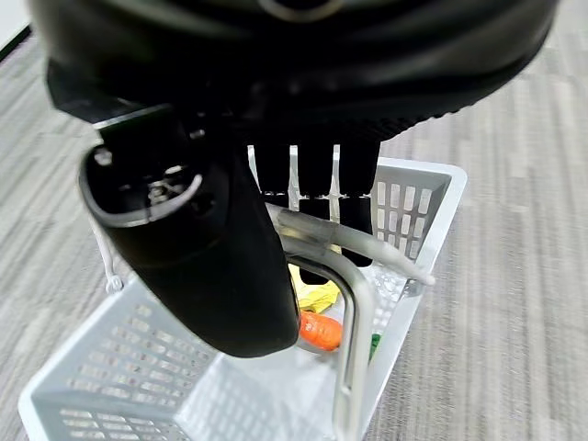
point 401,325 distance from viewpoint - 0.25 m
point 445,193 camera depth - 0.30 m
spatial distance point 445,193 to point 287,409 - 0.35 m
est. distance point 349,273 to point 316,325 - 0.32 m
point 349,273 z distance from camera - 0.10 m
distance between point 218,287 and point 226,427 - 0.41 m
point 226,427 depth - 0.38 m
